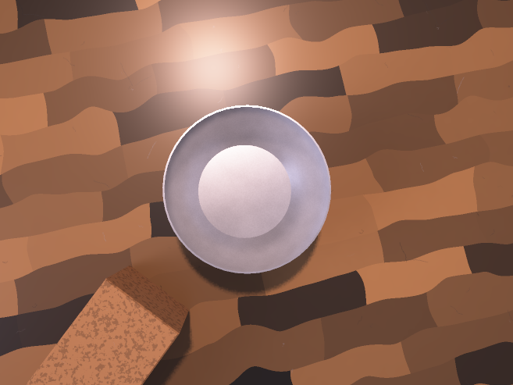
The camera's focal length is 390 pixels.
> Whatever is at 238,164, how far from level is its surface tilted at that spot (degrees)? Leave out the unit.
0
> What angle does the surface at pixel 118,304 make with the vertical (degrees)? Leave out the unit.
90
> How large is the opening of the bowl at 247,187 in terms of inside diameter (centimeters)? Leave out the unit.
9.8
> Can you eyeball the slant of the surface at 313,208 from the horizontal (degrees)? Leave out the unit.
67
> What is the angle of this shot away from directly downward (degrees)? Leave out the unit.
5
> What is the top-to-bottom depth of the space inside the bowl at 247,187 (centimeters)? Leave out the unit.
3.8
